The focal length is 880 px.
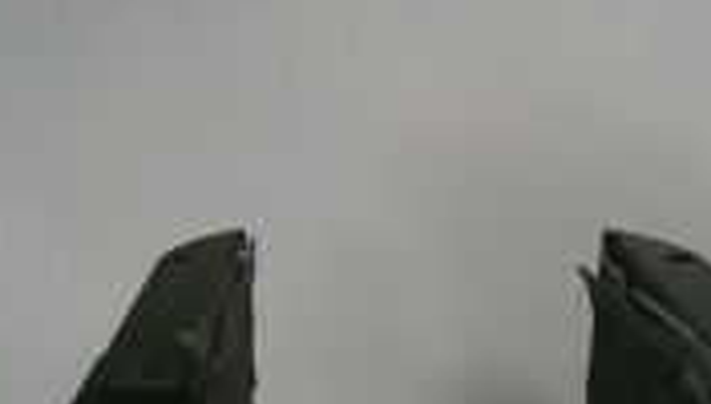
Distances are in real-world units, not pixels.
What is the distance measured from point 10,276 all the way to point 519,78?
0.104 metres

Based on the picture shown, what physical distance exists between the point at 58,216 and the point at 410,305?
71 mm

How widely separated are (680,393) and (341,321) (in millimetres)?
75

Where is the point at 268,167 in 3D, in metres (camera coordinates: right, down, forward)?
(-0.017, -0.006, 0.168)

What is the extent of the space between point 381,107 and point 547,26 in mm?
39

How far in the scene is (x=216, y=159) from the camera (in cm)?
17.1

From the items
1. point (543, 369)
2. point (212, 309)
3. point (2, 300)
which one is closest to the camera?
point (212, 309)

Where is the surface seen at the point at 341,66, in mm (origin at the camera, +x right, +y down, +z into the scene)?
(-3, -28, 182)

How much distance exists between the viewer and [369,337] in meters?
0.144

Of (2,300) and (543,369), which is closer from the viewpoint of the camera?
(543,369)

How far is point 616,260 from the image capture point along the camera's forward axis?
0.097m

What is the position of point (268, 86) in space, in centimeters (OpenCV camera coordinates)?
(-1.8, -2.3, 18.1)

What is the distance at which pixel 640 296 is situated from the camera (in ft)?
0.293

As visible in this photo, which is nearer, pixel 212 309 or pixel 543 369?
pixel 212 309

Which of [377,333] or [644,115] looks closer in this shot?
[377,333]

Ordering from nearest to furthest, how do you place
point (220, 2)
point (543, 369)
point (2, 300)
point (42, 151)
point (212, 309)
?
point (212, 309), point (543, 369), point (2, 300), point (42, 151), point (220, 2)

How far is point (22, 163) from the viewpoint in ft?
0.580

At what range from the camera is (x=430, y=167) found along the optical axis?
0.163 meters

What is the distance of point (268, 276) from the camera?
153 millimetres

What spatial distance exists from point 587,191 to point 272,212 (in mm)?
57

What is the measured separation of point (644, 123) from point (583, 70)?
0.017 metres

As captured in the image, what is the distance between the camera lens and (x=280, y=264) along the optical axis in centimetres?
15.5

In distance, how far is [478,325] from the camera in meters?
0.143
